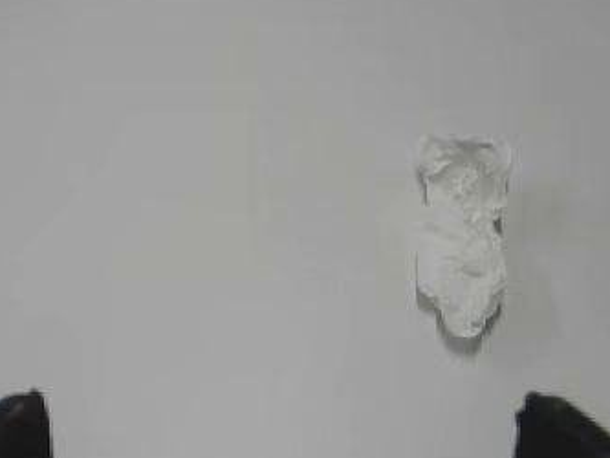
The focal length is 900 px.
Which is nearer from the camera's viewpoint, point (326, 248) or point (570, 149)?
point (326, 248)

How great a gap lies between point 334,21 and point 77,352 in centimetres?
24.4

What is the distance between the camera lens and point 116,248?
419mm

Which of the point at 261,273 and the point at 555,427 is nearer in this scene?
the point at 555,427

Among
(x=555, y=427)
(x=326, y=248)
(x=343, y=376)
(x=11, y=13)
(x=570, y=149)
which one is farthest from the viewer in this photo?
(x=11, y=13)

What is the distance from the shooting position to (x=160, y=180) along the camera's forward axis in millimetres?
443

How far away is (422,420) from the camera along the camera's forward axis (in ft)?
1.236

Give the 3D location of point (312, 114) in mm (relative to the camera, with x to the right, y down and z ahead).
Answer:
(4, -60, 474)

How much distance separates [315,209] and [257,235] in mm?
32

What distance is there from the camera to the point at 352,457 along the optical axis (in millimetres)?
366

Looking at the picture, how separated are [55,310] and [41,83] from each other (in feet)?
0.468

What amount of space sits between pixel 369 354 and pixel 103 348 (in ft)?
0.380

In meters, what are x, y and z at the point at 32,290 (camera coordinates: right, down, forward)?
(-0.124, 0.028, 0.403)

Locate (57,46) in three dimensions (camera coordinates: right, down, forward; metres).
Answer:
(-0.137, -0.101, 0.494)

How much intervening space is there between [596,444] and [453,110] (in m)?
0.389

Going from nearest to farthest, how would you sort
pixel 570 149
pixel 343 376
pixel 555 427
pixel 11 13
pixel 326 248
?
pixel 555 427 → pixel 343 376 → pixel 326 248 → pixel 570 149 → pixel 11 13

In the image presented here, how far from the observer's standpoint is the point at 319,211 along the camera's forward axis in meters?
0.437

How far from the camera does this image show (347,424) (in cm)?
37.4

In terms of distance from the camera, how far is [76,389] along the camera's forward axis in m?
0.377

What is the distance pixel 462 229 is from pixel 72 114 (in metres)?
0.210

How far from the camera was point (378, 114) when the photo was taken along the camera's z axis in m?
0.476

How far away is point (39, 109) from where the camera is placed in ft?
1.532
